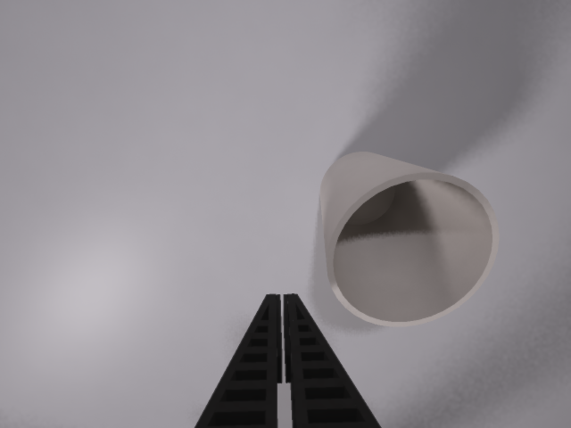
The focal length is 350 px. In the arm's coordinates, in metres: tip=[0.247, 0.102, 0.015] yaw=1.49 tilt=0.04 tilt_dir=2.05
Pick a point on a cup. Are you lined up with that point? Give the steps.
Cup: at (403, 239)
Going straight down, the gripper lands at: (274, 219)
Offset right in the image ≈ 0.079 m
Offset up in the image ≈ -0.001 m
Image right, in the arm's axes = (cos(yaw), sin(yaw)) = (cos(1.49), sin(1.49)) = (0.081, 0.997)
Image up, in the arm's axes = (-sin(yaw), cos(yaw)) = (-0.997, 0.081)
Move = offset right × image right + offset up × image up = 0.079 × (0.081, 0.997) + (-0.001) × (-0.997, 0.081) = (0.007, 0.079) m
New position = tip + move = (0.247, 0.102) + (0.007, 0.079) = (0.254, 0.181) m
Distance to move = √(0.007² + 0.079²) = 0.079 m
Lined up (within 0.02 m)? 0.079 ≥ 0.02, so no
